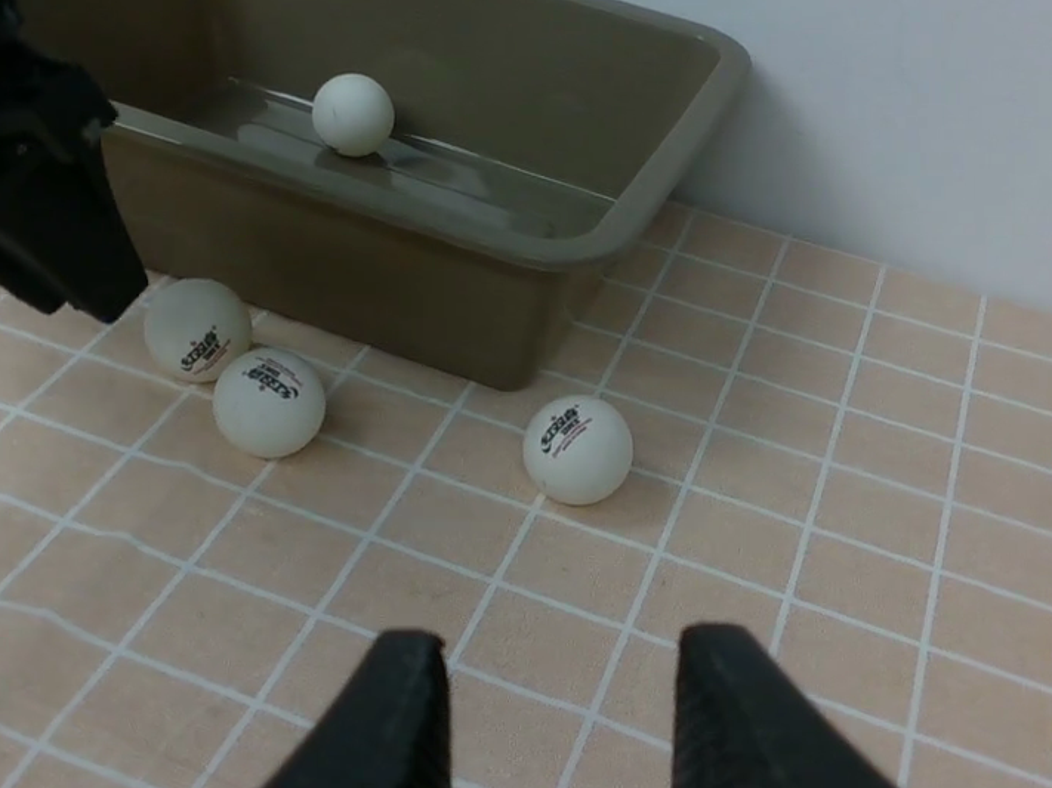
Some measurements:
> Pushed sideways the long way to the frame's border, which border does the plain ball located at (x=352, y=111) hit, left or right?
right
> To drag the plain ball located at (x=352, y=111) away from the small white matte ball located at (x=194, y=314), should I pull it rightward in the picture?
yes
